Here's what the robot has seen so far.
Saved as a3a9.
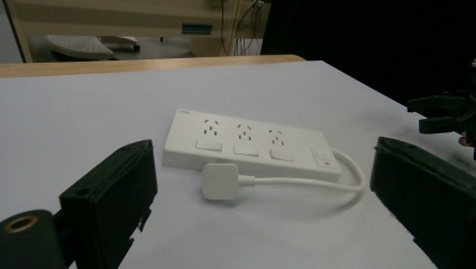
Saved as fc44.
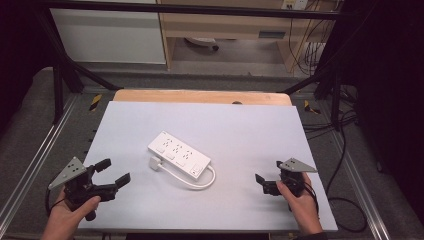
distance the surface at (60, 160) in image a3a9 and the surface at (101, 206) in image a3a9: 24.5 centimetres
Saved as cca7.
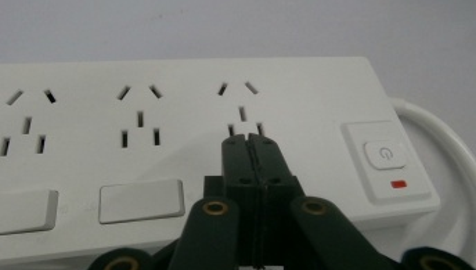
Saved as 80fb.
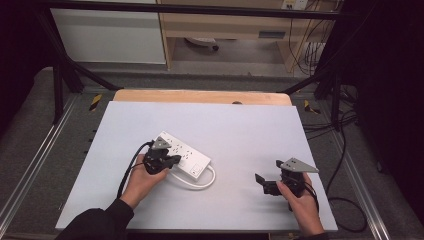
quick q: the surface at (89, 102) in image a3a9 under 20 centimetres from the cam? no
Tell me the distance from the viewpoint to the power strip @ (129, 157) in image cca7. 11.3 centimetres
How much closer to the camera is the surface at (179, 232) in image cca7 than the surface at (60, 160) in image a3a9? 15.1 centimetres
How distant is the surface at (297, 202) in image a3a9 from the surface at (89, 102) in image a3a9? 30.9 centimetres
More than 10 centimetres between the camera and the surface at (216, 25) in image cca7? yes
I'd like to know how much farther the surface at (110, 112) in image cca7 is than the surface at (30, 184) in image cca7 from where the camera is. 2.1 centimetres
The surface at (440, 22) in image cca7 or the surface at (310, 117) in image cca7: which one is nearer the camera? the surface at (310, 117) in image cca7
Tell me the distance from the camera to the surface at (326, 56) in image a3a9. 126.0 centimetres
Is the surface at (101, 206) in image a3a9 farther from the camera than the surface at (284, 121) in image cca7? no
